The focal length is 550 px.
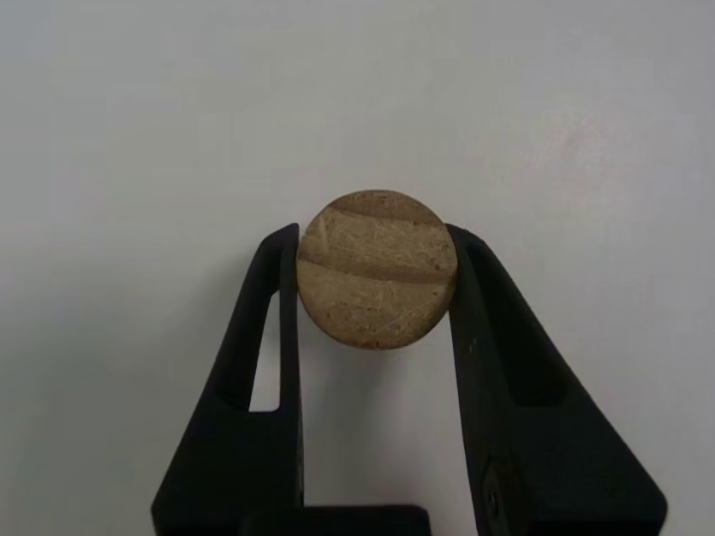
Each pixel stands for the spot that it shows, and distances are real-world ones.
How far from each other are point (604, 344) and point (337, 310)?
85 millimetres

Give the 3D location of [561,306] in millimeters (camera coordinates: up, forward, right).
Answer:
(-10, 153, 55)

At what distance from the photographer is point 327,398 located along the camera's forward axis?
0.493 ft

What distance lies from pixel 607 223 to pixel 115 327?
0.138 metres

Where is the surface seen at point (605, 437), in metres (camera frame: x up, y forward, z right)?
(-0.022, 0.075, 0.033)

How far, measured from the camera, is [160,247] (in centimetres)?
14.9

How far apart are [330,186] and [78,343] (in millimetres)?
82

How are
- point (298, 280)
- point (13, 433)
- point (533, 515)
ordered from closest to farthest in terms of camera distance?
1. point (533, 515)
2. point (298, 280)
3. point (13, 433)

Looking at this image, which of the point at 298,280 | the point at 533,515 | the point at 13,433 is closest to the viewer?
the point at 533,515

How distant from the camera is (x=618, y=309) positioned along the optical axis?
0.505 feet

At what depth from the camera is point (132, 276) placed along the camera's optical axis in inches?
5.85

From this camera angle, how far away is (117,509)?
14.7 cm

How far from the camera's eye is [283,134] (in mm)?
151

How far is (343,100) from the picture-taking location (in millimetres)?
152

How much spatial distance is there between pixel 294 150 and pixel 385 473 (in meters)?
0.091

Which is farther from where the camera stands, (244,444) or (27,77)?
(27,77)

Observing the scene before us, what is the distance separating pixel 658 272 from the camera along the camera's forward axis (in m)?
0.155

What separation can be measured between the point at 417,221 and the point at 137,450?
0.329 feet

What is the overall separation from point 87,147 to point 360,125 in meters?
0.076

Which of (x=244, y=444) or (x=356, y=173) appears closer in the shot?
(x=244, y=444)

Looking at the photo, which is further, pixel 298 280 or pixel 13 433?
pixel 13 433

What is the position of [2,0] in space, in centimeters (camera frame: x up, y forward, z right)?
(7.6, 14.8, -10.1)

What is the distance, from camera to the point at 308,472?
5.88 inches
